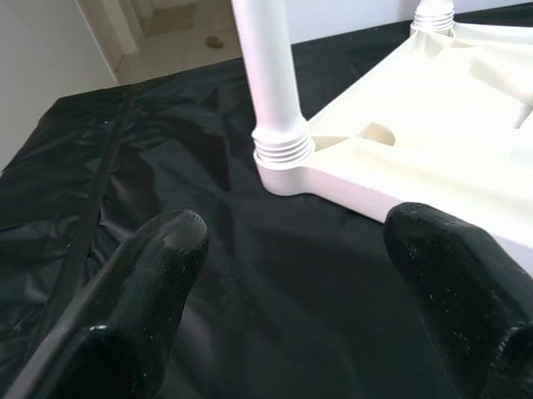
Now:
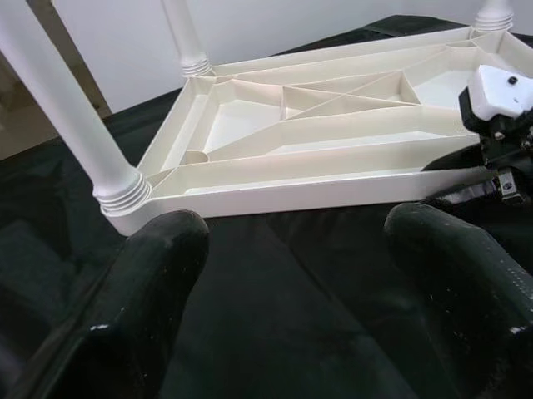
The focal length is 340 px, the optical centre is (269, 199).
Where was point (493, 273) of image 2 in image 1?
on the gripper
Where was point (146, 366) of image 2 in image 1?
on the gripper
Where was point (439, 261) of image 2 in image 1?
on the gripper
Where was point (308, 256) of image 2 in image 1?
out of view
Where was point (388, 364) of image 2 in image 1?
out of view
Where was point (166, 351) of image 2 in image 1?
on the gripper
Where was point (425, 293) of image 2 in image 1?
on the gripper
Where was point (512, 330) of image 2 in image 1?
on the gripper
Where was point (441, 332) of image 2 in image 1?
on the gripper
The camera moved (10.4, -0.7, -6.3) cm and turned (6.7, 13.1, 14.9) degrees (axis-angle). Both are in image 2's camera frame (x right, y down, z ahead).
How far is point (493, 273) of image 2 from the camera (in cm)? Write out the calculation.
In image 1: it moves with the camera, so can't triangulate
Depth ~ 6.3 cm
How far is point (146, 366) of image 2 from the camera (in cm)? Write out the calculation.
In image 1: it moves with the camera, so can't triangulate
Depth ~ 6.3 cm
